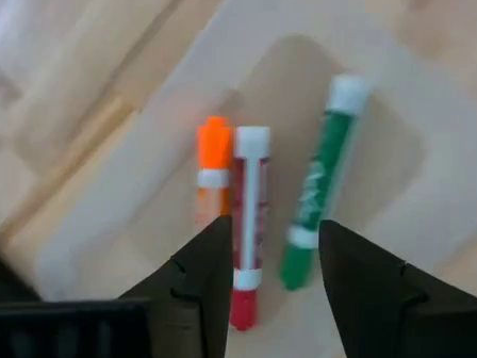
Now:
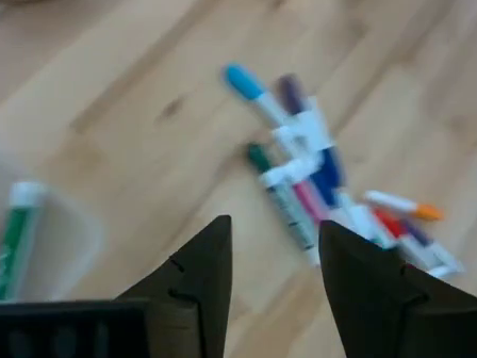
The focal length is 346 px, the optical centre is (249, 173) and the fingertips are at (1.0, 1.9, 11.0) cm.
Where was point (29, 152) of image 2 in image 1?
[353, 32]
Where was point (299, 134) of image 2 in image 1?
out of view
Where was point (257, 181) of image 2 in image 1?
out of view
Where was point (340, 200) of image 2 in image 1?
out of view
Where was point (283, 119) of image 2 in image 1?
out of view
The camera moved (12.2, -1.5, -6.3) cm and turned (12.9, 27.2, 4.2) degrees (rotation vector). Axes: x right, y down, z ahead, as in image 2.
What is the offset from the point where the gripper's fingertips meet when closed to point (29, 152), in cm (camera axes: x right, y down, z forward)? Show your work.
Match in image 1: (353, 32)
Lens distortion: small
With the camera's turn undone = (353, 32) rotated by (-12.9, -27.2, -4.2) degrees = (176, 119)
Disparity in x = 176 - 29 = 147 px
Pixels from centre = 176 - 249 = -73 px
Depth = (focal length * move right - pixels from centre * move ahead) / disparity = (346 * 12.2 - (-73) * (-6.3)) / 147 = (4221.2 - 459.9) / 147 = 3761.3 / 147 = 25.6 cm
Right of the camera ~ -16.5 cm
Down from the camera ~ -1.6 cm
Offset = (right, down, depth) - fingertips = (-16.5, -1.6, 25.6) - (1.0, 1.9, 11.0) = (-17.5, -3.5, 14.6) cm
Would the fingertips close on that exact spot? no
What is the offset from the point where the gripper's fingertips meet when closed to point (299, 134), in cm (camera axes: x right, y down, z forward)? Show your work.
Match in image 1: out of view, so can't triangulate
Estimated depth ~ 30.0 cm
Right of the camera = (x - centre x) * depth / focal length = (299 - 249) * 30.0 / 346 = 4.3 cm
Down from the camera = (y - centre y) * depth / focal length = (134 - 173) * 30.0 / 346 = -3.4 cm
Offset = (right, down, depth) - fingertips = (4.3, -3.4, 30.0) - (1.0, 1.9, 11.0) = (3.3, -5.3, 19.0) cm
Would the fingertips close on that exact spot? no
